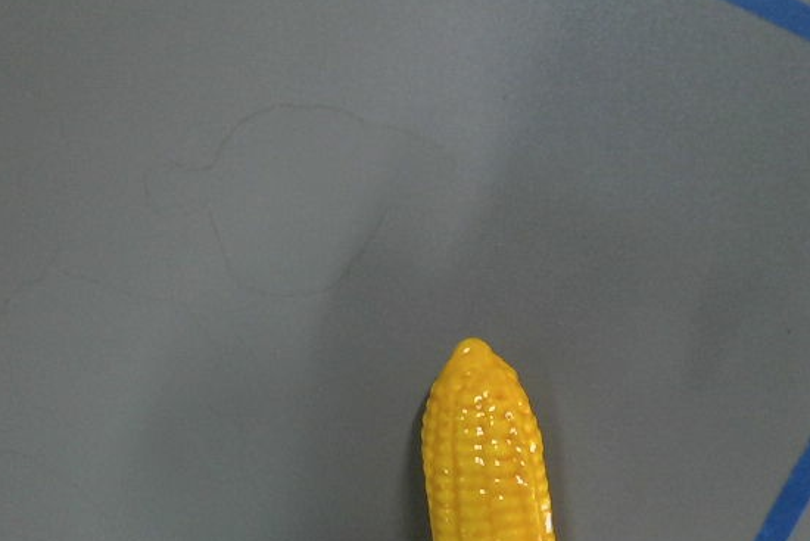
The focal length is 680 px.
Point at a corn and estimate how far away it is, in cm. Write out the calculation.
Location: (482, 441)
Opposite edges: (428, 504), (548, 492)
Size in pixels = sqrt((548 - 428)^2 + (504 - 492)^2) = 121 px
Real size: about 3.6 cm
Depth = focal length * real size / size in pixels = 680 * 3.6 / 121 = 20.2 cm
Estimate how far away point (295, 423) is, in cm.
23.8
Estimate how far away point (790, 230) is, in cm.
22.4
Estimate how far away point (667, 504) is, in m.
0.233
